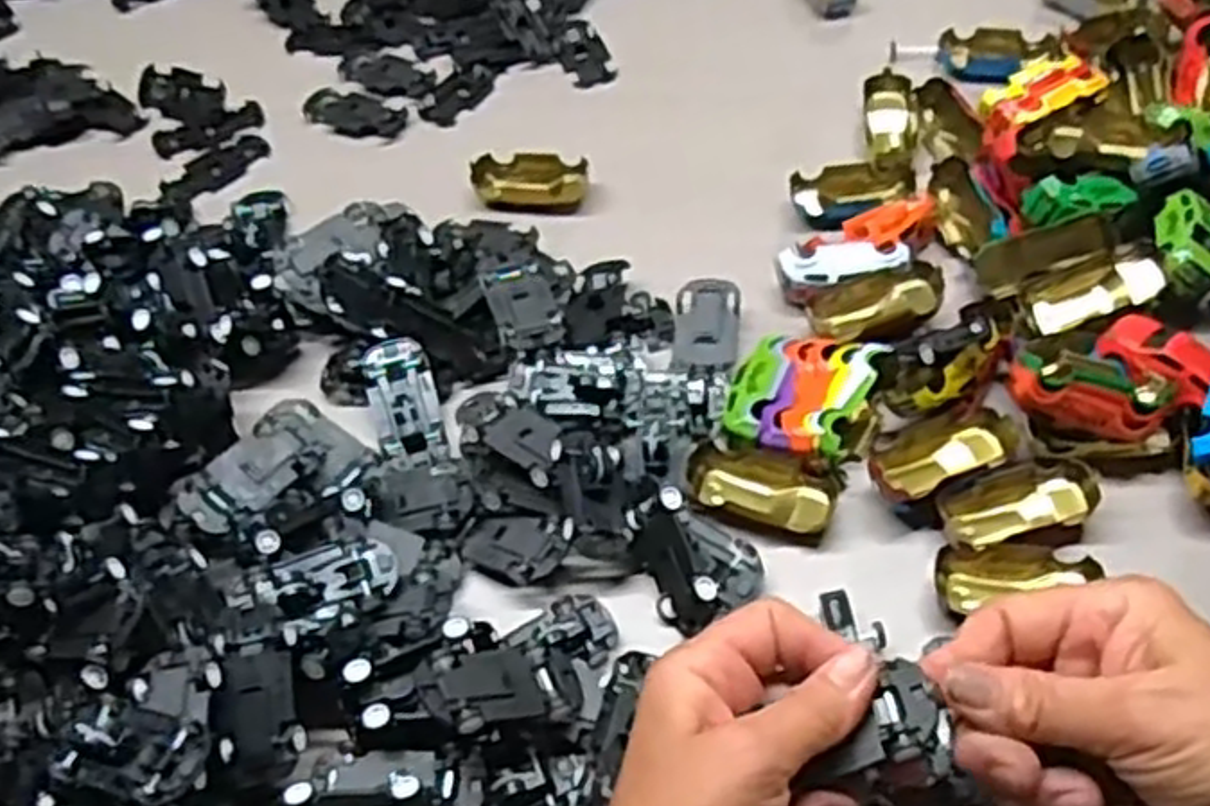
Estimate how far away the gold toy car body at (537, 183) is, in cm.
60.7
